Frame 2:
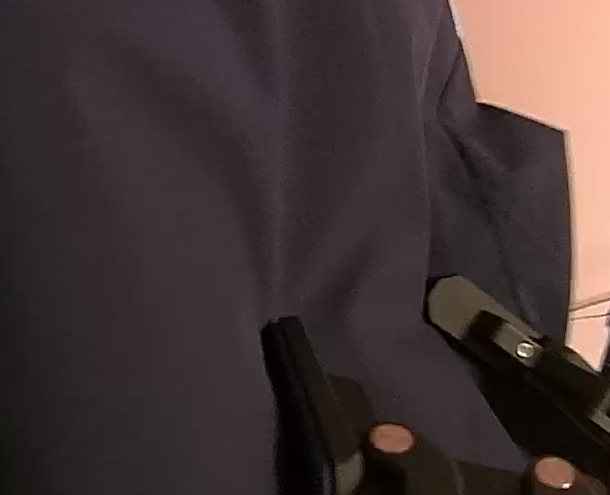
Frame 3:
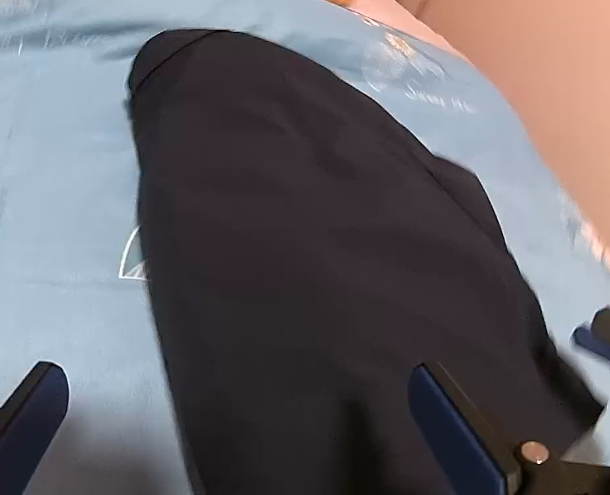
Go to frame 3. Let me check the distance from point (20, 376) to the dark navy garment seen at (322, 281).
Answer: Roughly 14.7 cm.
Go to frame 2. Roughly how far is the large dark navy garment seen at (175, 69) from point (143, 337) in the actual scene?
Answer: ~4.7 cm
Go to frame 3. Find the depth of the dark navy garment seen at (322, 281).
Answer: Looks like 18.1 cm.
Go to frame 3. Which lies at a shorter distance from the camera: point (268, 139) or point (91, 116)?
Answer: Point (268, 139) is in front.
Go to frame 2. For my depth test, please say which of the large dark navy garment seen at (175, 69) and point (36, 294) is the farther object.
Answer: The large dark navy garment seen at (175, 69), it's more distant.
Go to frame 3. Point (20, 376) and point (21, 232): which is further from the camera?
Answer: Point (21, 232) sits farther back.
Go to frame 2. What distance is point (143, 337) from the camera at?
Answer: Point (143, 337) sits about 7.6 cm away.
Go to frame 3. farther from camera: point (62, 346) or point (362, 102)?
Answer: Probably point (362, 102).
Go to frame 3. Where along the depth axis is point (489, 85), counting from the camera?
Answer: Close to 71.4 cm.
